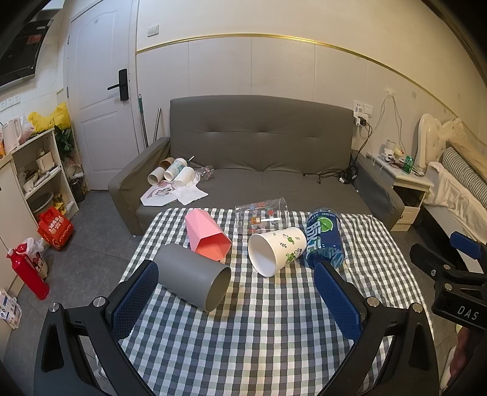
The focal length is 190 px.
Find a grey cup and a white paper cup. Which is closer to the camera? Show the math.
Grey cup: at (200, 279), depth ≈ 21.4 cm
White paper cup: at (274, 249), depth ≈ 25.9 cm
Compare the depths: 21.4 < 25.9
Closer to the camera: grey cup
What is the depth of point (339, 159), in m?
1.022
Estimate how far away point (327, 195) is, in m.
0.887
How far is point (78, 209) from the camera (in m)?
1.294
